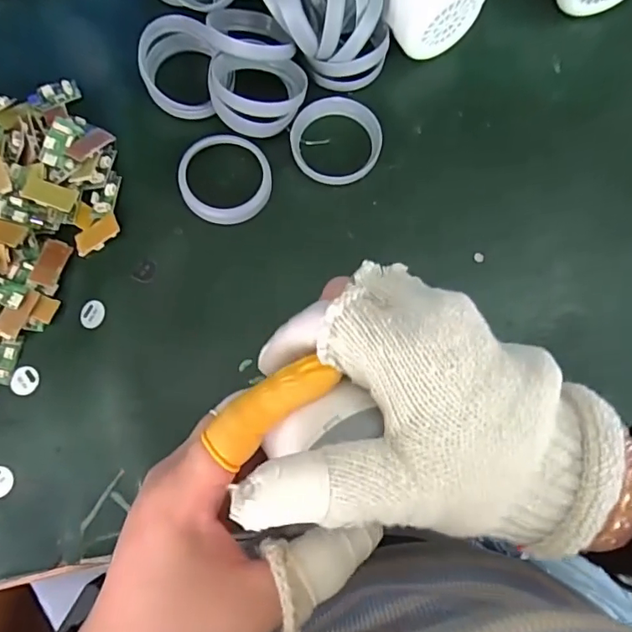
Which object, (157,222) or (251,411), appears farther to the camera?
(157,222)

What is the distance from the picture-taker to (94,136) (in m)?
0.34

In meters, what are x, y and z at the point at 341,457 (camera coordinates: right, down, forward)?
(0.009, 0.047, 0.172)

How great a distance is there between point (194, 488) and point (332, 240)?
7.41 inches

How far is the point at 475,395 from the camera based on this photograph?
0.577ft

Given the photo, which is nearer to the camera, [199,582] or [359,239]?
[199,582]

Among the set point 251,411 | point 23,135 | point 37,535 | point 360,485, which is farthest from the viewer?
point 23,135

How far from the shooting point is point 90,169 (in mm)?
324

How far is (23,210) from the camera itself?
12.28 inches

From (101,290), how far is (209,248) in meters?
0.07

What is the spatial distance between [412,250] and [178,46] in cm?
21.3

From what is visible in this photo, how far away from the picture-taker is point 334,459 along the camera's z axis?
17.1cm

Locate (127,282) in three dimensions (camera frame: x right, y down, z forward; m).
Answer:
(-0.114, -0.020, 0.311)

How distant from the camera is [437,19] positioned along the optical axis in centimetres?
32.8

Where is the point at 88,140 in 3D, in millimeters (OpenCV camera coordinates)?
(-148, -114, 332)

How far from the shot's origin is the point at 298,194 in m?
0.34

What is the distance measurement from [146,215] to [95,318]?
0.07m

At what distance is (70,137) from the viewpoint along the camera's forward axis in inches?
12.89

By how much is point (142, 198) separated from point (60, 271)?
0.222ft

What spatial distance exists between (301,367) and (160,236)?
0.554 feet

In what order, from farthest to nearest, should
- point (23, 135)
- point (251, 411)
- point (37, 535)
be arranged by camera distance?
point (23, 135) → point (37, 535) → point (251, 411)

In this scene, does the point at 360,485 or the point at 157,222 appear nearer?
the point at 360,485

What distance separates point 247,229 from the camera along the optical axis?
32.9 cm
